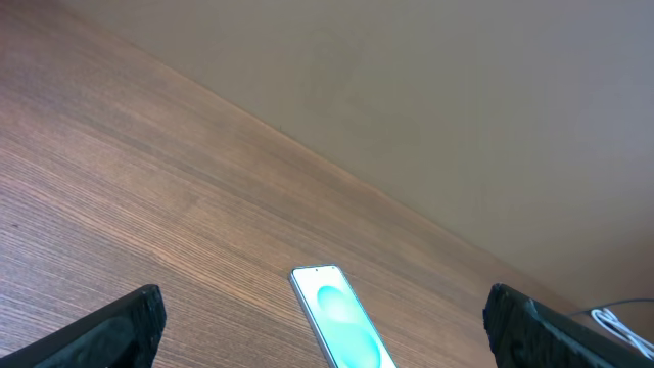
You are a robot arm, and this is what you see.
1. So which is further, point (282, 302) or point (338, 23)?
Point (338, 23) is further away.
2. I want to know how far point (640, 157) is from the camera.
I'd say 59.5 cm.
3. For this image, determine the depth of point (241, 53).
I'd say 55.6 cm.
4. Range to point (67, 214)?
It's 26.3 cm away.
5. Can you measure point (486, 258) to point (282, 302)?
Close to 53.6 cm.
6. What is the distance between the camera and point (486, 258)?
69.3 cm or so.
